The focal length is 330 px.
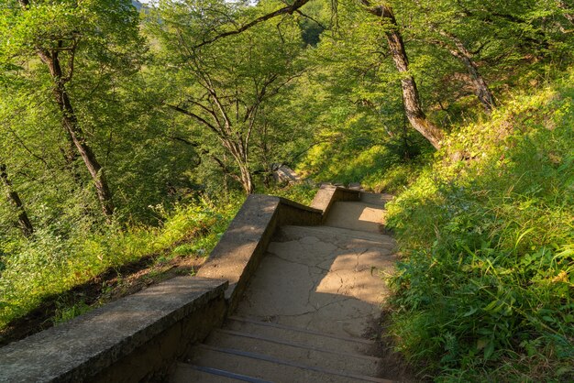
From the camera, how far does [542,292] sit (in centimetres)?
202

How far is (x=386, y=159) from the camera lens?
46.2 feet

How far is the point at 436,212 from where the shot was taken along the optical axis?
370 centimetres

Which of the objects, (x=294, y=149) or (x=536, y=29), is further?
(x=294, y=149)

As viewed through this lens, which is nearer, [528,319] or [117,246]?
[528,319]

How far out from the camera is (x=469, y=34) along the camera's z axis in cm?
858

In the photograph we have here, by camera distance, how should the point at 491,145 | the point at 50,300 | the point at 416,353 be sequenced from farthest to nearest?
the point at 491,145 → the point at 50,300 → the point at 416,353

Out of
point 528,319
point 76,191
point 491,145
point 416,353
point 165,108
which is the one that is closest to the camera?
point 528,319

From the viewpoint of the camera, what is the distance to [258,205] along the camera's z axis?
4.62 m

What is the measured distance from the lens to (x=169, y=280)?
302cm

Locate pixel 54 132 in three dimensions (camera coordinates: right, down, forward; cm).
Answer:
(-815, -207, 1159)

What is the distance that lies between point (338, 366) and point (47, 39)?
8204 millimetres

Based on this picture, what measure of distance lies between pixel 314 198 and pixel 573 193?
6.94 metres

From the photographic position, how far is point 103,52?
28.6ft

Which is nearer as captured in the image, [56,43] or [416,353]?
[416,353]

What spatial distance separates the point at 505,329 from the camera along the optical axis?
6.42ft

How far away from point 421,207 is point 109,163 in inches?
457

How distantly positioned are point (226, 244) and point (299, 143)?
37.6ft

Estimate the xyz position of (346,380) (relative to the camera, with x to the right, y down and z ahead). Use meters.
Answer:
(0.42, 1.33, 2.32)

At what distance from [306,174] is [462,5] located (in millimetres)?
14694

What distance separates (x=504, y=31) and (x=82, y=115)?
35.9ft

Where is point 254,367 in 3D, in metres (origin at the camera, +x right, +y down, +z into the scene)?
(-0.24, 1.33, 2.49)

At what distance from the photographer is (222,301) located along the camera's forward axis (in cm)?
312
